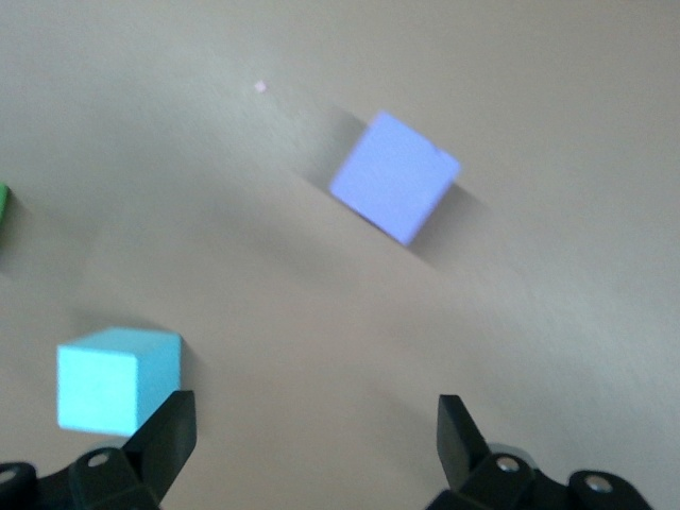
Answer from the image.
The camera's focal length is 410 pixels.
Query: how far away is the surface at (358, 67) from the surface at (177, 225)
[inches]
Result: Best guess: 7.5in.
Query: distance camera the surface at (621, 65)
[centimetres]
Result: It's about 29.0cm away.
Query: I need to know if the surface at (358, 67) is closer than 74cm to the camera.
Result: yes
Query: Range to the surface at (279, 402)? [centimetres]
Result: The camera is 33.7cm from the surface at (279, 402).
